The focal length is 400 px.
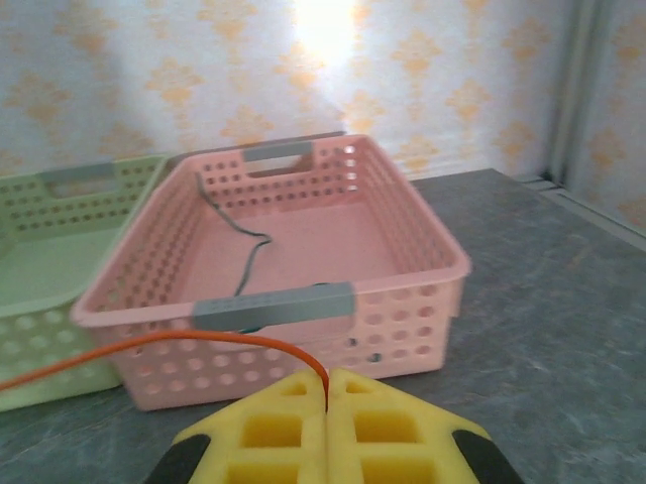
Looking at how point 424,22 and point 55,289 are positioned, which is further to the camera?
point 424,22

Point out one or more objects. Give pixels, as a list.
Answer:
- pink perforated plastic basket (444,264)

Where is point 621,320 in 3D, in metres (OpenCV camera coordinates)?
(0.207, 0.057, 0.275)

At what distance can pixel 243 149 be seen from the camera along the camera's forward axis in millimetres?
446

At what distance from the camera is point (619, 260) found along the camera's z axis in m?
0.337

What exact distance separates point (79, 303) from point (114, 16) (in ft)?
1.106

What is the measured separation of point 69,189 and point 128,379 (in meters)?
0.328

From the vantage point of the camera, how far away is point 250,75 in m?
0.449

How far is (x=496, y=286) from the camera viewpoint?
32.1 cm

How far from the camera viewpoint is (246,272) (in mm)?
360

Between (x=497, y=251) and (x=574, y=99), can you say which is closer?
(x=497, y=251)

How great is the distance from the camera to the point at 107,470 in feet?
0.696

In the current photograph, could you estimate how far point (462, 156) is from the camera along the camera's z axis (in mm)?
545

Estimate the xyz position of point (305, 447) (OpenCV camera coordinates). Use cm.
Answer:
(-0.3, 3.2, 6.0)

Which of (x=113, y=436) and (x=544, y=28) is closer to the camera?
(x=113, y=436)

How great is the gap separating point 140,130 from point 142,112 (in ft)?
0.069

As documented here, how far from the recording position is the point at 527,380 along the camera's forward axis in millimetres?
238

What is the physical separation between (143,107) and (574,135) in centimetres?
54.4
